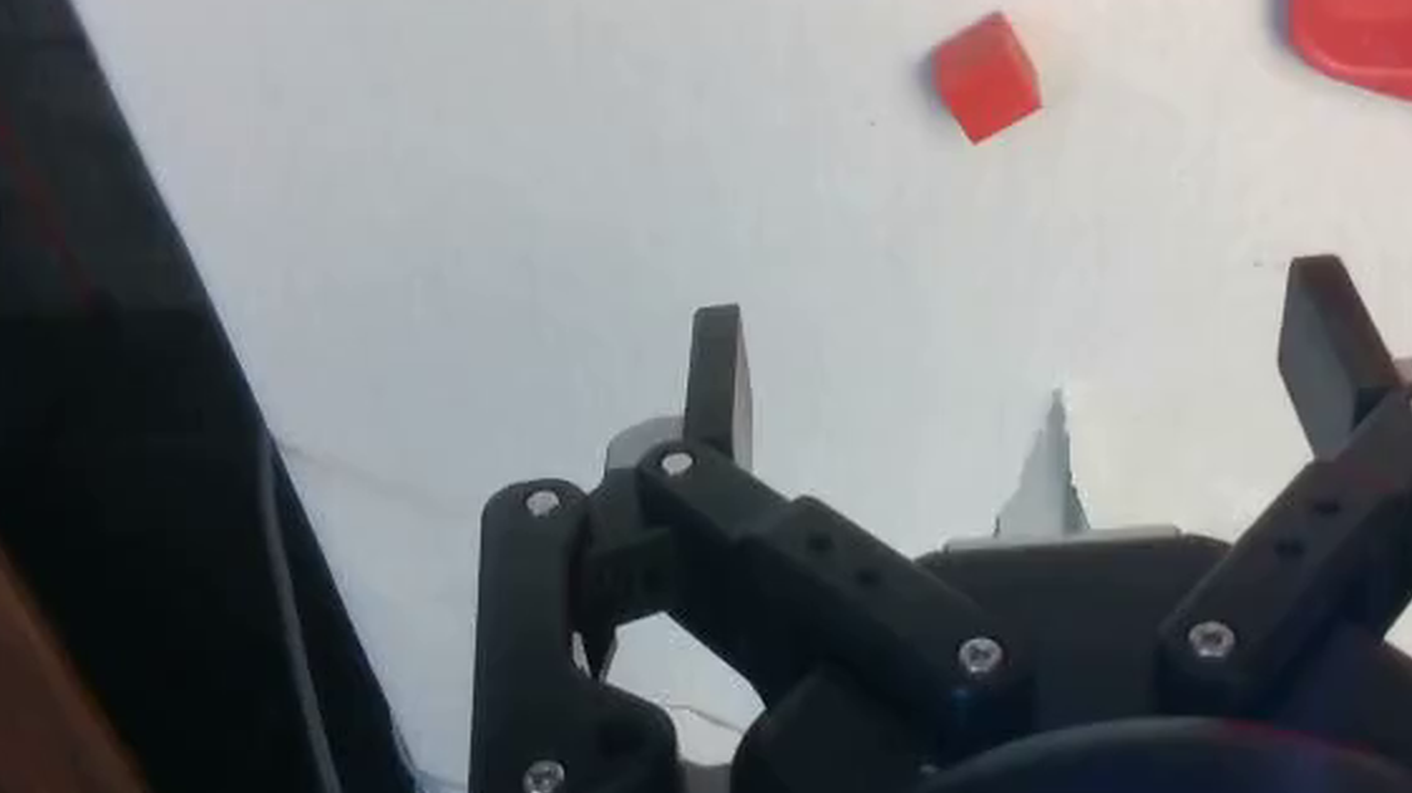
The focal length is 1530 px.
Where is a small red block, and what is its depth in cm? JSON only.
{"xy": [985, 76], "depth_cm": 55.6}
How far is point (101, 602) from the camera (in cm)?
159.9
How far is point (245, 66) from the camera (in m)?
0.598
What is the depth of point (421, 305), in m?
0.676
